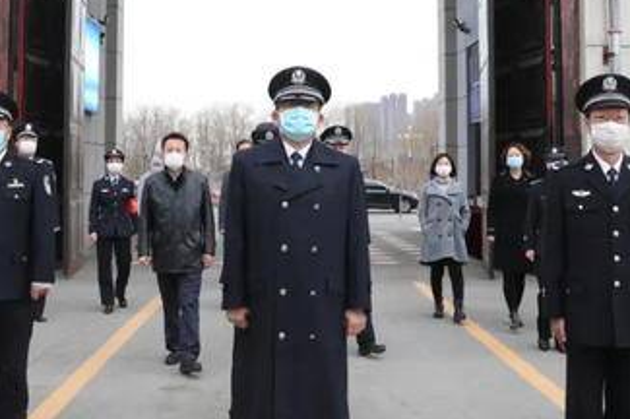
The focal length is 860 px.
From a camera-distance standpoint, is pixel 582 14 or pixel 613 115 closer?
pixel 613 115

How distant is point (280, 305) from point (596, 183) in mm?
1540

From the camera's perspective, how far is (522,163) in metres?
9.39

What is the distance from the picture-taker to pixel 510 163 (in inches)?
367

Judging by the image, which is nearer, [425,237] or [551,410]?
[551,410]

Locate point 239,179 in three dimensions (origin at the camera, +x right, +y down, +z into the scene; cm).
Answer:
(-34, -14, 387)

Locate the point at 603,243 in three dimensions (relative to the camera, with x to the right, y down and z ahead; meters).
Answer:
(1.30, 0.15, 3.93)

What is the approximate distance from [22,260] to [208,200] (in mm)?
2649

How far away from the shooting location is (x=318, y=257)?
3812mm

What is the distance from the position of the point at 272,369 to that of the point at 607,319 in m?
1.49

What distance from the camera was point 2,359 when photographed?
190 inches

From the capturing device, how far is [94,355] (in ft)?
25.0

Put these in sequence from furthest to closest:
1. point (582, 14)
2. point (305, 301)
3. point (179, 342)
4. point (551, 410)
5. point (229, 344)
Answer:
1. point (582, 14)
2. point (229, 344)
3. point (179, 342)
4. point (551, 410)
5. point (305, 301)

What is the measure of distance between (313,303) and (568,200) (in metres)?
1.27

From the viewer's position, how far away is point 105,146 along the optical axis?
20.8 metres

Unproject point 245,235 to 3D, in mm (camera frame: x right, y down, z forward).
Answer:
(-316, 116, 3901)

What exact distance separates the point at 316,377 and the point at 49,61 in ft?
37.5

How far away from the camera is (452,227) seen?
9264mm

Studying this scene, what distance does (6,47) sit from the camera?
12.3 metres

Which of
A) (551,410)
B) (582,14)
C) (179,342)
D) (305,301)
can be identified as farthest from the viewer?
(582,14)

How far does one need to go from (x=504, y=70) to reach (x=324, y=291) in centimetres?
1179

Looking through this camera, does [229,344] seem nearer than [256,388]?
No

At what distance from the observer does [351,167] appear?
13.0ft
